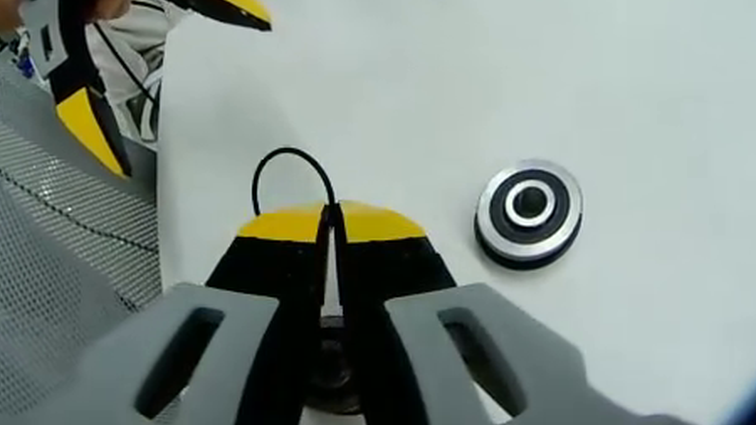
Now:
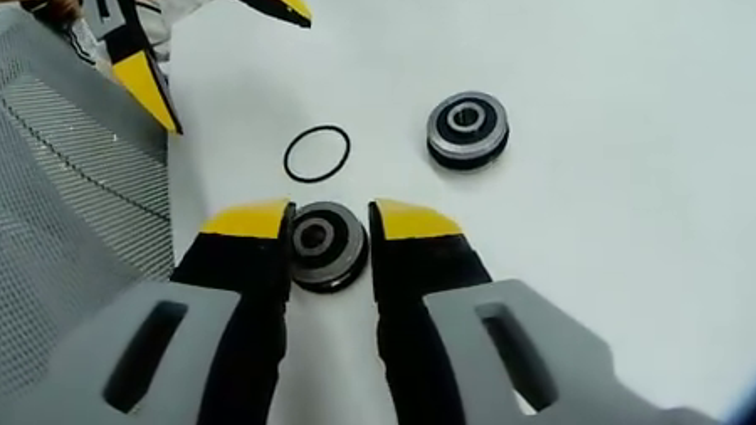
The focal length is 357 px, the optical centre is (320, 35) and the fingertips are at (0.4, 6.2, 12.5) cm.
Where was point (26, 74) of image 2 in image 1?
out of view
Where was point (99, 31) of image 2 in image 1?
[44, 69]
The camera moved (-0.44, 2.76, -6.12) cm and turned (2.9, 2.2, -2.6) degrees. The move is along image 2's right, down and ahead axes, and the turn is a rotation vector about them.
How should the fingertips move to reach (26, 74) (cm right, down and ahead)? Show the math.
Same point in image 1: out of view, so can't triangulate
Depth: about 21.2 cm
Right of the camera: about -23.7 cm
Down from the camera: about 3.1 cm
Offset = (right, down, depth) - fingertips = (-23.7, 3.1, 21.2) - (0.4, 6.2, 12.5) = (-24.1, -3.1, 8.7) cm
Between the fingers? no
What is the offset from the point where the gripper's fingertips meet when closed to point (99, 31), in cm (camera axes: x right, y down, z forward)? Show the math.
Same point in image 1: (44, 69)
Lens distortion: too large to triangulate
Depth: about 17.7 cm
Right of the camera: about -12.7 cm
Down from the camera: about -0.3 cm
Offset = (right, down, depth) - fingertips = (-12.7, -0.3, 17.7) - (0.4, 6.2, 12.5) = (-13.1, -6.5, 5.2) cm
Between the fingers? no
